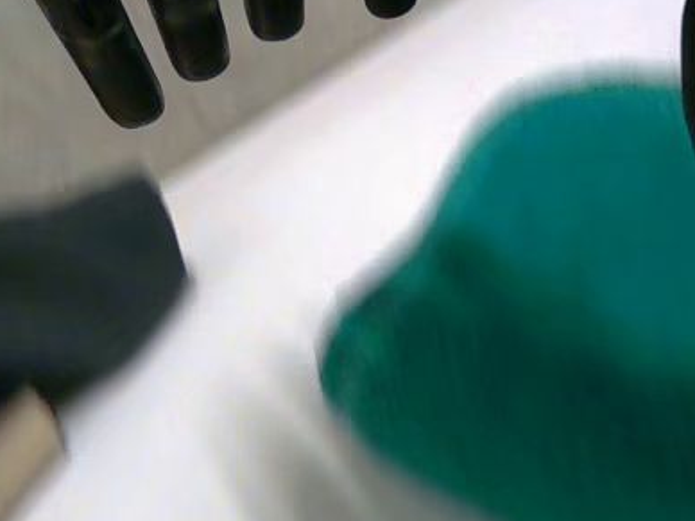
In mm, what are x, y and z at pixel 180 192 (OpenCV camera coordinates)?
(-141, -58, 616)

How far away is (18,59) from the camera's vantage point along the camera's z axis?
605 millimetres

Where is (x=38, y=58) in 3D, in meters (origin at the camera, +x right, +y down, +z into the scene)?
(-0.255, -0.168, 0.612)

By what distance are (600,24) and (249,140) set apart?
327 millimetres

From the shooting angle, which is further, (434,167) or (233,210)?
(233,210)

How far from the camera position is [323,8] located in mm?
700

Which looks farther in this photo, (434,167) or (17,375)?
(434,167)

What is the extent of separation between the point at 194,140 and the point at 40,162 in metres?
0.133

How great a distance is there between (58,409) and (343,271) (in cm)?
15.5

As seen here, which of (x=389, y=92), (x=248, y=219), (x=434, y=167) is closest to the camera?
(x=434, y=167)

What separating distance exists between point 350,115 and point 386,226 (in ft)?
0.729

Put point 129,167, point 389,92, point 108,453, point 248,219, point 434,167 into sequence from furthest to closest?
point 129,167
point 389,92
point 248,219
point 434,167
point 108,453

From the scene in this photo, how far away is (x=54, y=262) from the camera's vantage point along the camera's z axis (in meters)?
0.349

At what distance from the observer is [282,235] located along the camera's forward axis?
0.410 m

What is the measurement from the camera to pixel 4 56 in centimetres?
60.1

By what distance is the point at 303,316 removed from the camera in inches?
12.61

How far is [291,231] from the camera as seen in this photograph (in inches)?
16.01

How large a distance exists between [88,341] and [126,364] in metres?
0.022

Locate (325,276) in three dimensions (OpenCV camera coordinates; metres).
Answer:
(-0.010, 0.008, 0.342)

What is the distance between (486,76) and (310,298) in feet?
0.753

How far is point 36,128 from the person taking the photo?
623 mm

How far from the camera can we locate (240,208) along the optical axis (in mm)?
488

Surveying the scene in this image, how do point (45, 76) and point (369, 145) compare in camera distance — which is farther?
point (45, 76)
